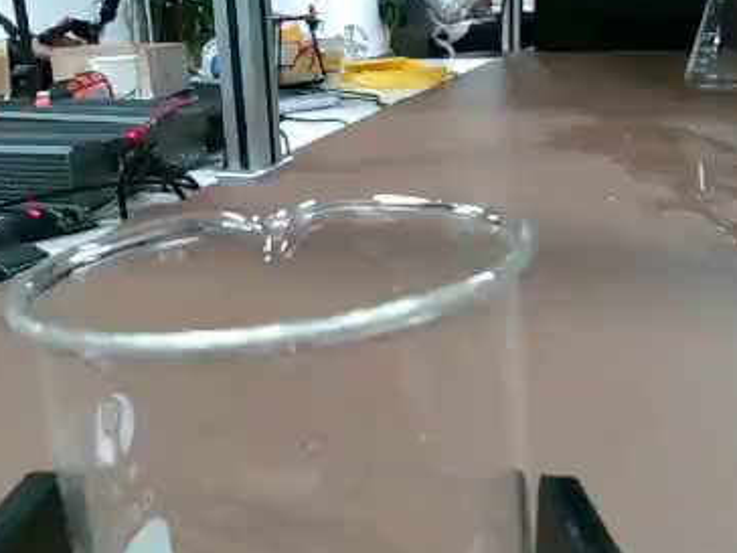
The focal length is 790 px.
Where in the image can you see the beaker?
(286, 424)

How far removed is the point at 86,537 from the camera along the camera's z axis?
14.2 cm

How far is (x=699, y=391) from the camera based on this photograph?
0.328m

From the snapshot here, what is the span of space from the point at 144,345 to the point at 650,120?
2.838 ft

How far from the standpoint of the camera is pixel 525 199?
608mm

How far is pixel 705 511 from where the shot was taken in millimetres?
257

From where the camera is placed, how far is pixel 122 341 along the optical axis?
0.126 metres

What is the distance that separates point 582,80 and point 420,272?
3.859 ft

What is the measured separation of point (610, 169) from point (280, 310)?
0.556m

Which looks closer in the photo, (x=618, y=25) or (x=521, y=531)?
(x=521, y=531)

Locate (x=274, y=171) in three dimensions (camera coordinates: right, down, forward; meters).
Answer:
(-0.087, -0.098, 0.720)

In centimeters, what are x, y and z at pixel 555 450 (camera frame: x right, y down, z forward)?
(6.8, 6.3, 29.3)

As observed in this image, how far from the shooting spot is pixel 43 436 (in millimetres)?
315

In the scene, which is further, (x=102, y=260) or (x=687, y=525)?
(x=687, y=525)

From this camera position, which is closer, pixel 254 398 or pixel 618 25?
pixel 254 398

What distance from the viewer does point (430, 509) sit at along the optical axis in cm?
15.1

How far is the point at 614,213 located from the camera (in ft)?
1.847

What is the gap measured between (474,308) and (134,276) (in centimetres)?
8.8
